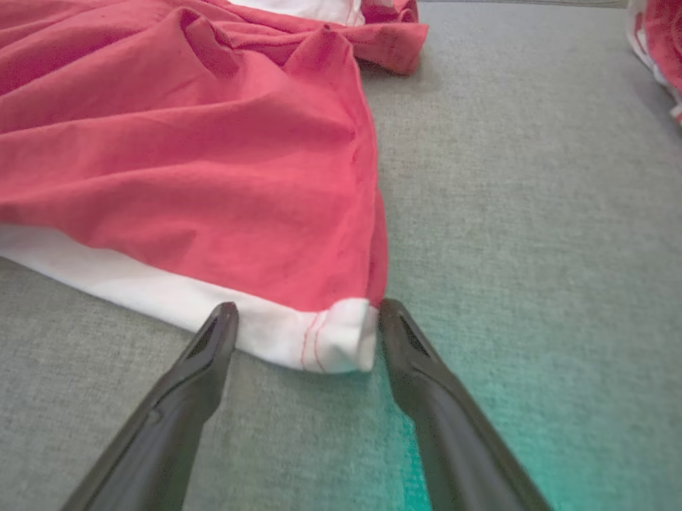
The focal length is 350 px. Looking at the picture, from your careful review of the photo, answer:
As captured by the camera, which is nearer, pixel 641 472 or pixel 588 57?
pixel 641 472

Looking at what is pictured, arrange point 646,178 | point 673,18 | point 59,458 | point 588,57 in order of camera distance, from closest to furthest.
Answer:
point 59,458
point 646,178
point 673,18
point 588,57

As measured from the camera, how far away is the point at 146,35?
0.139 metres

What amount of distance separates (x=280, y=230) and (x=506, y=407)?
8.6 cm

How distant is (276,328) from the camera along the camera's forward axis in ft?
0.338

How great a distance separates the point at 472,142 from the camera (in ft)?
0.525

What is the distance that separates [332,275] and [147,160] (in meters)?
0.083

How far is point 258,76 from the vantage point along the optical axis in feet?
0.489

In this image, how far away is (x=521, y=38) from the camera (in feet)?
0.772

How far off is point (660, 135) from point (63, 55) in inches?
10.84

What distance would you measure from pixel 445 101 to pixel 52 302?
0.190 m

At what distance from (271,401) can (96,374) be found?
5.6cm

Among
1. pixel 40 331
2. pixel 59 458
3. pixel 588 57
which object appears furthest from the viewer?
pixel 588 57

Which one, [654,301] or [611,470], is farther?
[654,301]

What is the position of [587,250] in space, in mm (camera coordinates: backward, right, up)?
(-126, 82, 2)

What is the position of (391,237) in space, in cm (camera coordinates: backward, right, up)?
(-12.8, 1.8, 0.6)

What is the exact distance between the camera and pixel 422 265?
0.397ft

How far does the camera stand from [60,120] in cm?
13.1

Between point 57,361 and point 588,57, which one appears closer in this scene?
point 57,361

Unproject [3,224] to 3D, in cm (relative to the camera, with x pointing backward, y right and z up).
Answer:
(-11.8, -12.7, 1.2)

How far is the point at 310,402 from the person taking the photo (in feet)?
0.313

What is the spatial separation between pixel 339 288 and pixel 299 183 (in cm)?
4.2

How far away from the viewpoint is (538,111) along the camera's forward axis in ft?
0.576
